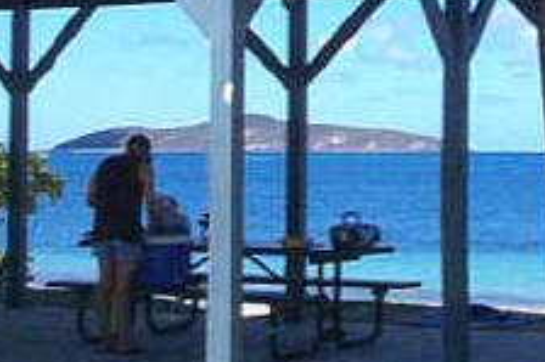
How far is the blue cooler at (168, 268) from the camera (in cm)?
962.5
